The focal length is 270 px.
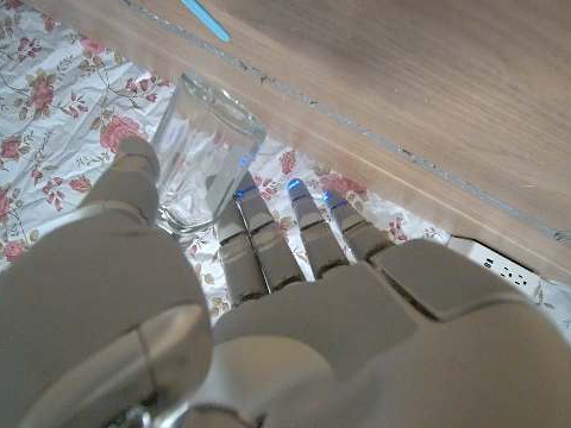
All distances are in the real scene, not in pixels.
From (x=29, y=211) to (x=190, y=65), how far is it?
0.488 m

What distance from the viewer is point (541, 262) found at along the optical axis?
40.4 cm

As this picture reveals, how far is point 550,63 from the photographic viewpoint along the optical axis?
11.9 cm

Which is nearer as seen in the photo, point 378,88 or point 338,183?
point 378,88

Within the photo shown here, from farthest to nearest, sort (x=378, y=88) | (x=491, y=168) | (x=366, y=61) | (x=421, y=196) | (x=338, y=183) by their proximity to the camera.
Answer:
(x=338, y=183) → (x=421, y=196) → (x=491, y=168) → (x=378, y=88) → (x=366, y=61)

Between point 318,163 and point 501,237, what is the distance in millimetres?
321

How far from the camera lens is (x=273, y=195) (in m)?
0.539

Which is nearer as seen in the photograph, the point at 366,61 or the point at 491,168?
the point at 366,61

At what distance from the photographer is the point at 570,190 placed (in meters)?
0.199

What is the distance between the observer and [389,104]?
8.39 inches

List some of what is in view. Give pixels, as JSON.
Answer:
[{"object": "clear glass salt shaker", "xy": [199, 150]}]

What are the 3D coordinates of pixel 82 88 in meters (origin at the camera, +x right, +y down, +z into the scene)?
(-0.424, -0.241, 0.560)

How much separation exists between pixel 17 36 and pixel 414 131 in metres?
0.800

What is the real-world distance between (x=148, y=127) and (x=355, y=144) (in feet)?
1.451

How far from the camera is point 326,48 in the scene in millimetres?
189

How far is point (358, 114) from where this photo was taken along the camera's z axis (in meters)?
0.257

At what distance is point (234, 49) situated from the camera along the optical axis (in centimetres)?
26.3

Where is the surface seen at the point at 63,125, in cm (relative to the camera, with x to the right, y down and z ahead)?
(-46.9, -17.2, 56.5)
